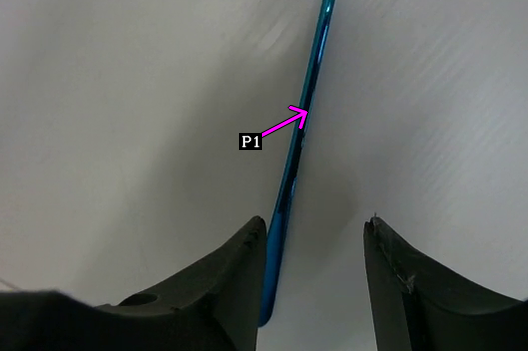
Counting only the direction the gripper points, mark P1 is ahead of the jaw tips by 0.034 m.
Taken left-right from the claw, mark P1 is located 0.003 m to the left.
